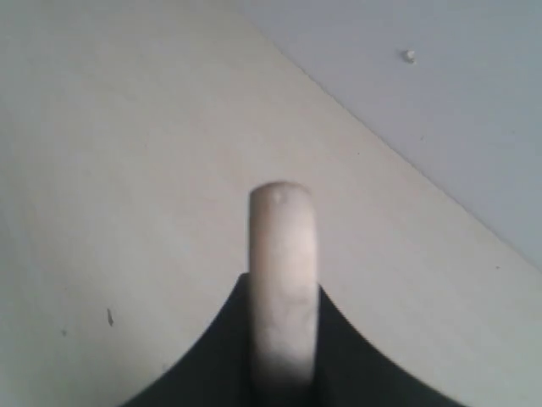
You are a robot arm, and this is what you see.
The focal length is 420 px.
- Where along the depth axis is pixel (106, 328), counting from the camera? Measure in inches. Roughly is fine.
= 13
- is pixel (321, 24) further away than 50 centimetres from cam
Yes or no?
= Yes.
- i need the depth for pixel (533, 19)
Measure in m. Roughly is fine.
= 0.48
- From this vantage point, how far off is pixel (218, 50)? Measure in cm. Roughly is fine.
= 72
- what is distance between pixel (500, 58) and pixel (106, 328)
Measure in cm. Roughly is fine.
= 52
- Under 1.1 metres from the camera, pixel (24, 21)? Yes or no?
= Yes.
